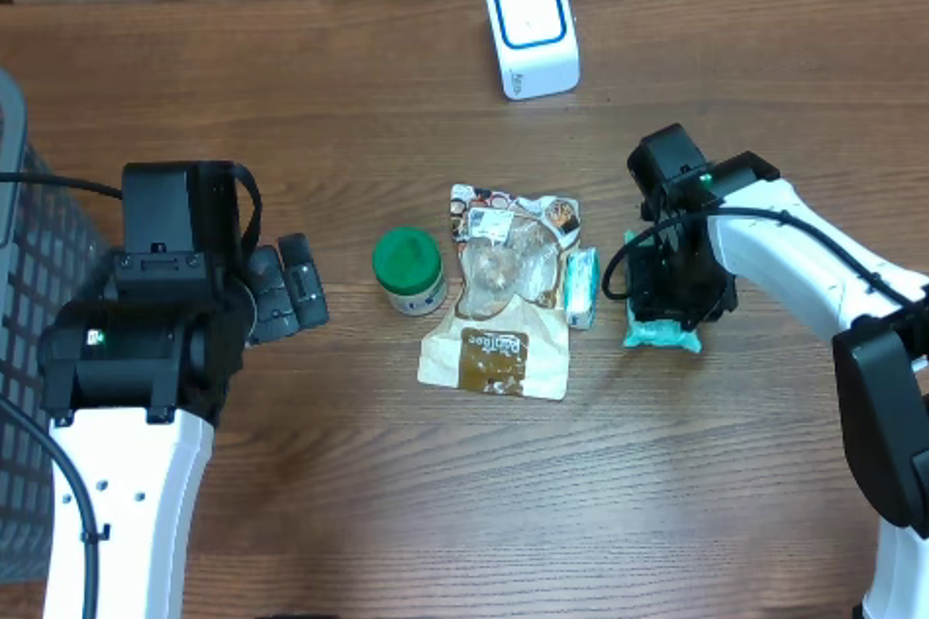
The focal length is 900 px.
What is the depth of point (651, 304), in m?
0.83
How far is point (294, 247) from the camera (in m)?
0.65
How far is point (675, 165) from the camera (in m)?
0.74
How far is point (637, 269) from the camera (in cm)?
83.9
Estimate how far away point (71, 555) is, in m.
0.41
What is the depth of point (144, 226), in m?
0.49
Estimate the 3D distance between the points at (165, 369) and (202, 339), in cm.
2.4
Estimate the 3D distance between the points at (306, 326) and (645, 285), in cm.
32.2
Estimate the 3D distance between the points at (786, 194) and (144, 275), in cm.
41.7
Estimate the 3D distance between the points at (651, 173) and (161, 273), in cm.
41.4
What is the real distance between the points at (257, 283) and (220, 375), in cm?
16.5
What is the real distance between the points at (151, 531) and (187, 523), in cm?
3.6
